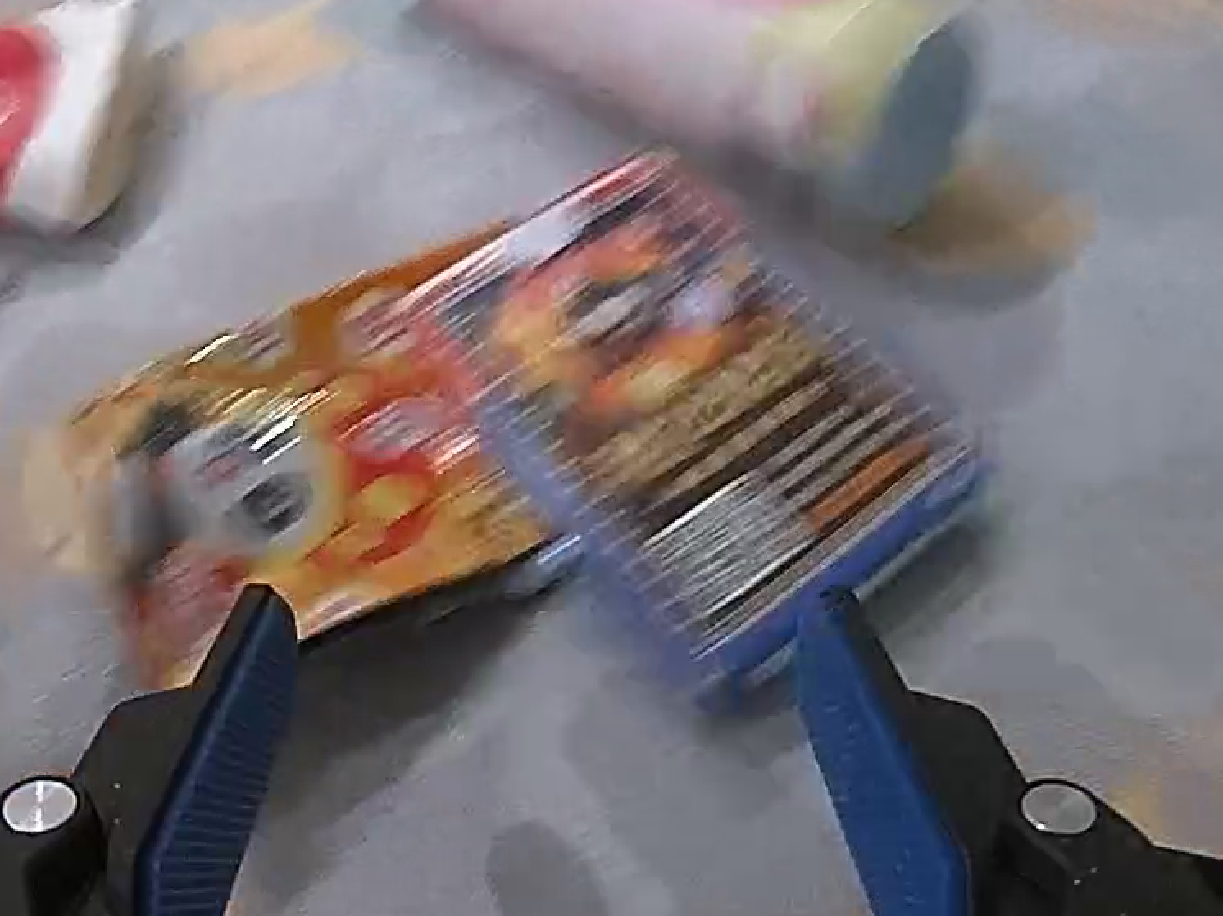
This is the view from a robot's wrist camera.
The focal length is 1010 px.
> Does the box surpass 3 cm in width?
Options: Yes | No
Yes
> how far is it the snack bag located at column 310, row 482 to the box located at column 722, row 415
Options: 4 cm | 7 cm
7 cm
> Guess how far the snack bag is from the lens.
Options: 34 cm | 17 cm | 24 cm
17 cm
